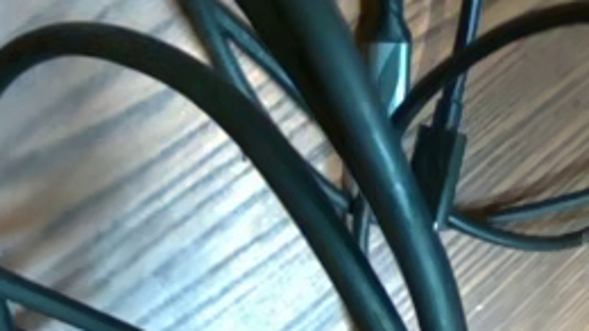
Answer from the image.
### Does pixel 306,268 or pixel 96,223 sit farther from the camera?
Pixel 306,268

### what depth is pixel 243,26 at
15.7 cm

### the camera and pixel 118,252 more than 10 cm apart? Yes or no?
Yes

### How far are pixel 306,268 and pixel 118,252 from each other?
4.5 cm

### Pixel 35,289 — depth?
14.5 cm

